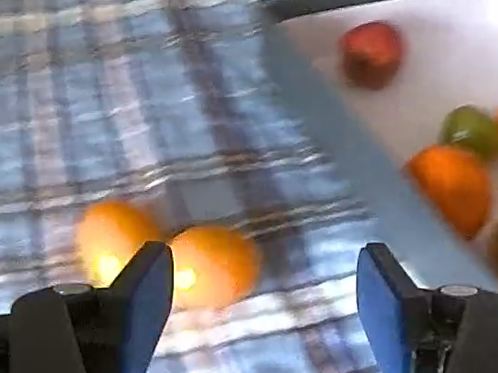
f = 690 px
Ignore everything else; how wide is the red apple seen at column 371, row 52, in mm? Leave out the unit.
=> 31
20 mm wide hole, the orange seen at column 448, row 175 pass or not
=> No.
